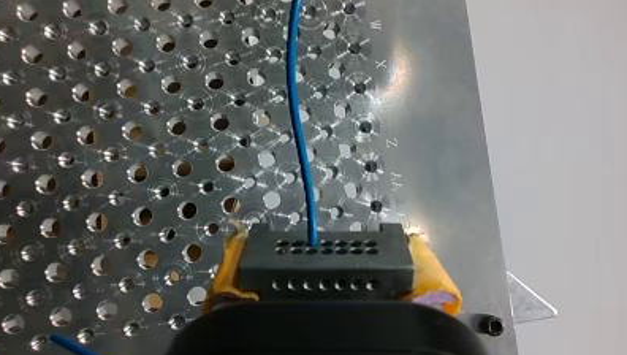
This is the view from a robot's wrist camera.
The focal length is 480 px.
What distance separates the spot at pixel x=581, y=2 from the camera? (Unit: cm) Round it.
27
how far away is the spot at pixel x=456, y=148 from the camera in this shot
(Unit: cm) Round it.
24
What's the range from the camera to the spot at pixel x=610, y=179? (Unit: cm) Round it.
27
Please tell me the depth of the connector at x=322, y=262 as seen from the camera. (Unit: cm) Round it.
11
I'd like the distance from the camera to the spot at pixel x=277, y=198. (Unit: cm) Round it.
23
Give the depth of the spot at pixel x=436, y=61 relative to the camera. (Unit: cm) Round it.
25
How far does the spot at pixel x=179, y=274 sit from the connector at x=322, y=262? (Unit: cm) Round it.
13
